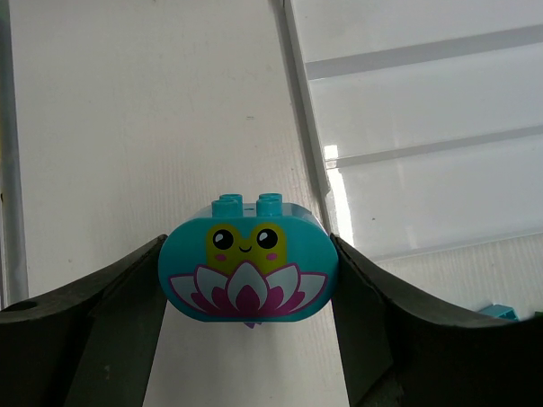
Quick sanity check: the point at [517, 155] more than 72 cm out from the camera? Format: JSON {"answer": false}
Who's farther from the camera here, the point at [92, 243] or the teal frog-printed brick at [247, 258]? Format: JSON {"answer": "point at [92, 243]"}
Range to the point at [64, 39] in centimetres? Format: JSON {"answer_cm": 31.4}
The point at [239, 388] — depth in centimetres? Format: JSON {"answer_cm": 27.3}
